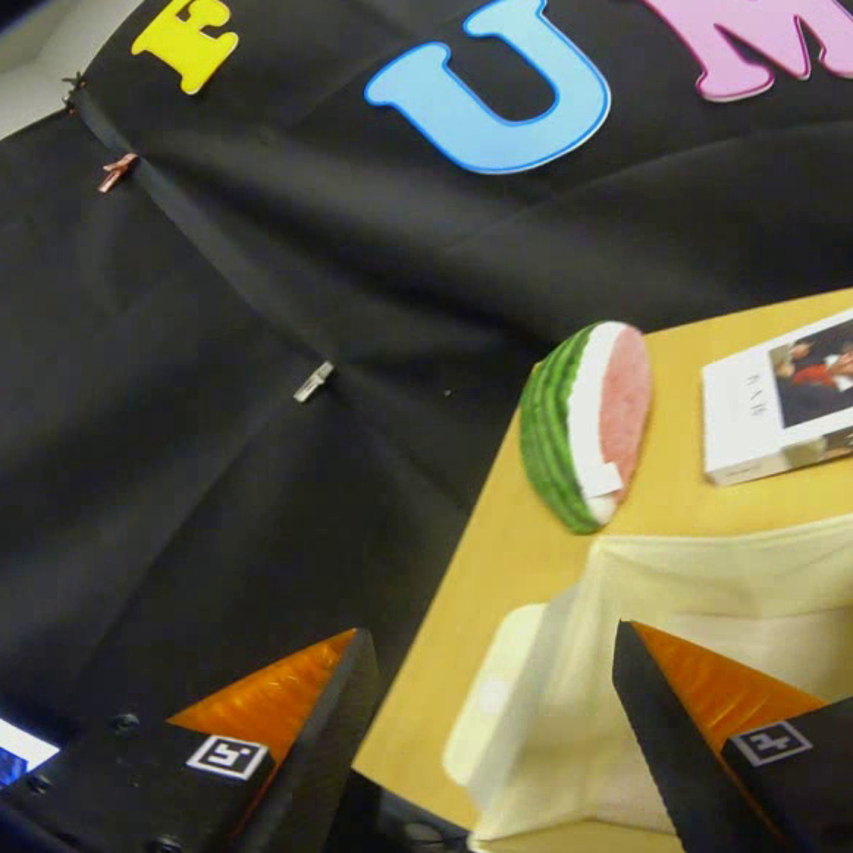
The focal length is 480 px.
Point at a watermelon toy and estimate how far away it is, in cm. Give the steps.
Position in the image: (587, 388)
Edge pixels: (520, 410), (641, 437)
Apparent size = sqrt((641 - 520)^2 + (437 - 410)^2) = 124 px
Actual size ≈ 14.3 cm
Depth = focal length * actual size / apparent size = 480 * 14.3 / 124 = 55.4 cm
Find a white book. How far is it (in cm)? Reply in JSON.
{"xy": [841, 388], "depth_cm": 37.3}
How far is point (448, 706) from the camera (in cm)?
47.7
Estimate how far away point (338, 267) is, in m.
0.848
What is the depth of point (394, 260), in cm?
80.7
